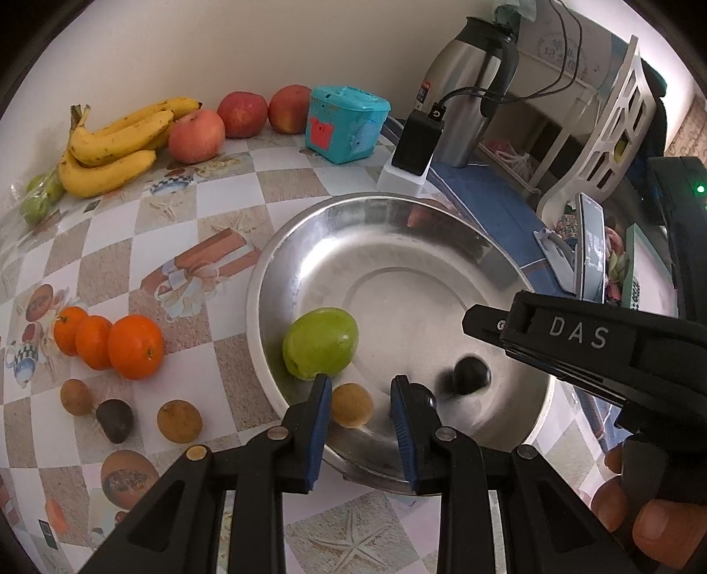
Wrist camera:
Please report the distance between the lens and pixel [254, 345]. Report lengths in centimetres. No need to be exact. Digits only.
13
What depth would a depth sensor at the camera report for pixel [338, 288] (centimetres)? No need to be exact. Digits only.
20
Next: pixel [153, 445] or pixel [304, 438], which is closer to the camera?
pixel [304, 438]
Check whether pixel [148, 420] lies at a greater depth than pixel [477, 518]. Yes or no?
yes
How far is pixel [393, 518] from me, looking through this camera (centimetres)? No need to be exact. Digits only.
12
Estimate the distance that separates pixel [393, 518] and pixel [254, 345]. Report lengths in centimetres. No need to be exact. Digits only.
13
